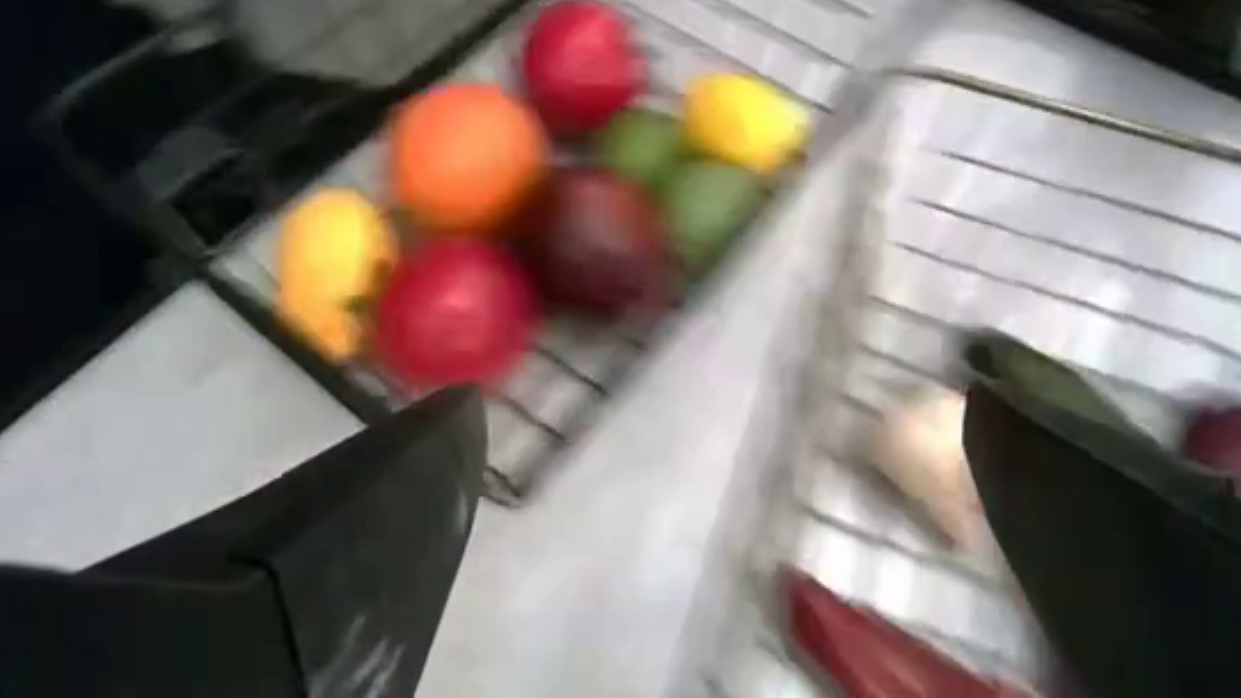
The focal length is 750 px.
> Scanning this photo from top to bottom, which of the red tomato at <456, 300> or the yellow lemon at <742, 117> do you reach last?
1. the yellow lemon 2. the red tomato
2
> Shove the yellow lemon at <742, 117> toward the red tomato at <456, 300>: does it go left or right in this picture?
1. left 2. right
1
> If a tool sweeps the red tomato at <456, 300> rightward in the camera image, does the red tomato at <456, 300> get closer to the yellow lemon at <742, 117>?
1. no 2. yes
2
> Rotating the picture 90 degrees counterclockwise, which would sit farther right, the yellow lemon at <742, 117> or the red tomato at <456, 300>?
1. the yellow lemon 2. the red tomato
2
